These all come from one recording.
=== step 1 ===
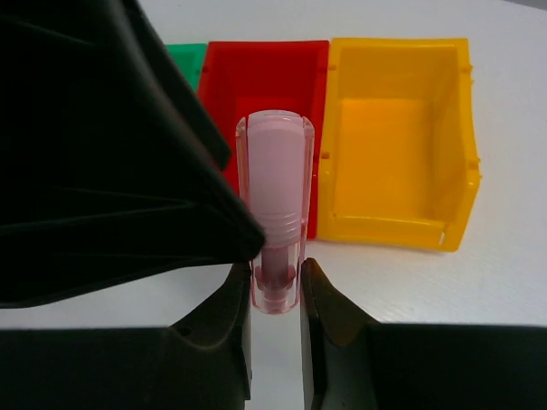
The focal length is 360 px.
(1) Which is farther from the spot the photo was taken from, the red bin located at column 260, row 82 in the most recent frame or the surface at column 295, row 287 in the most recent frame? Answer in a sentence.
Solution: Of the pair the red bin located at column 260, row 82 in the most recent frame and the surface at column 295, row 287 in the most recent frame, the one farther out is the red bin located at column 260, row 82 in the most recent frame.
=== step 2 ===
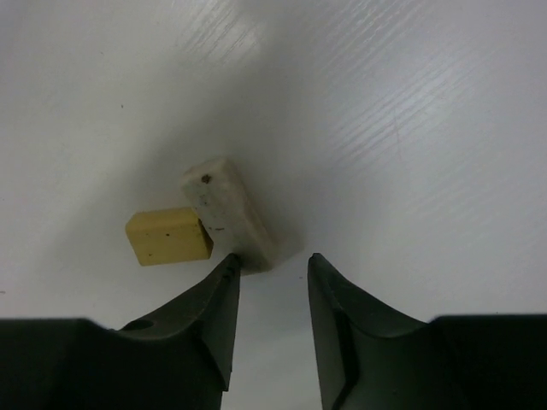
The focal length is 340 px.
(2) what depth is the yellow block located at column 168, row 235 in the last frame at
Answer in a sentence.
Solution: The yellow block located at column 168, row 235 in the last frame appears at a camera distance of 14 cm.
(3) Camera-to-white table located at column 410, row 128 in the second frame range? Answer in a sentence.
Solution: The white table located at column 410, row 128 in the second frame lies at roughly 13 cm from the camera.
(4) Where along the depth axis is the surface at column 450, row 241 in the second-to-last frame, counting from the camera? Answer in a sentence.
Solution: The camera's distance to the surface at column 450, row 241 in the second-to-last frame comes out to 29 cm.
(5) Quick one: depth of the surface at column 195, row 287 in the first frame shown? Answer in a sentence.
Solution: Seen from the camera, the surface at column 195, row 287 in the first frame shown lies at a depth of 35 cm.
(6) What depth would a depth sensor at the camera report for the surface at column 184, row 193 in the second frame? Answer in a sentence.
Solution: The camera's distance to the surface at column 184, row 193 in the second frame comes out to 13 cm.
